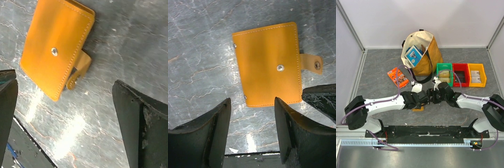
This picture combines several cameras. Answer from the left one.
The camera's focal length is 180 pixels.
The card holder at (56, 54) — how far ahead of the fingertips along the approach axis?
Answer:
48 millimetres.
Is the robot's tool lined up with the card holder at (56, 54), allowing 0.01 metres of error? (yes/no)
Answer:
No.
